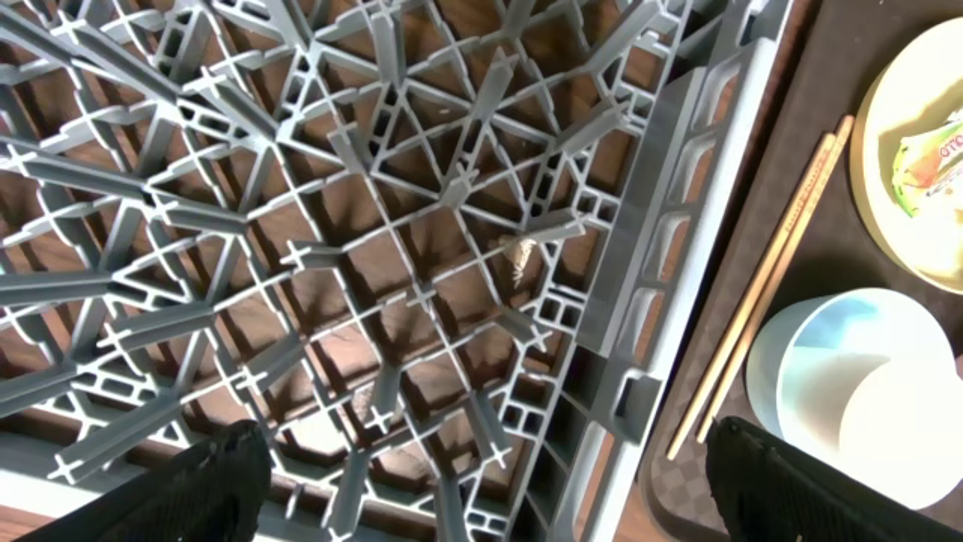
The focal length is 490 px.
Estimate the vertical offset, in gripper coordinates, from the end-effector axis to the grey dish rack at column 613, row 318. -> down: 2.5 inches
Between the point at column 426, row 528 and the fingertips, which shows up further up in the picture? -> the fingertips
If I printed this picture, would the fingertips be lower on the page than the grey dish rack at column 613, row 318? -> yes
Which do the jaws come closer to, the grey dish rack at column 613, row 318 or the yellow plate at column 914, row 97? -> the grey dish rack
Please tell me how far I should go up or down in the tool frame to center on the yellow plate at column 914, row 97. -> up: 1.4 inches
